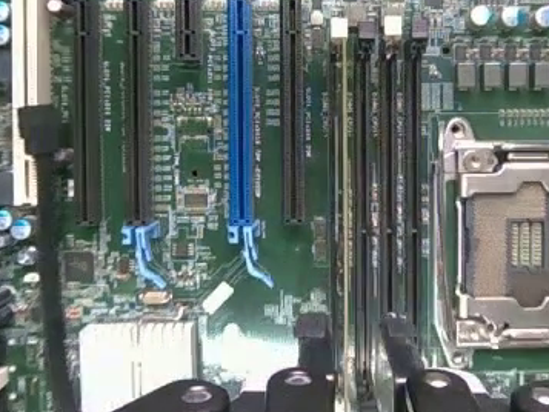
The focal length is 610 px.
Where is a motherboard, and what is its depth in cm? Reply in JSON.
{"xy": [345, 103], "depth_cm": 24.4}
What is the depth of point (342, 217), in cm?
24.6
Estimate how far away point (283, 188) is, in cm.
24.4
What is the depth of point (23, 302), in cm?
24.6
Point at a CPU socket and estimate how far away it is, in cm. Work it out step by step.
Pixel: (526, 211)
Opposite edges: (525, 142), (528, 348)
Size in pixels = sqrt((528 - 525)^2 + (348 - 142)^2) = 206 px
Physical size ≈ 8.4 cm
Distance from the camera = focal length * physical size / size in pixels = 610 * 8.4 / 206 = 24.9 cm
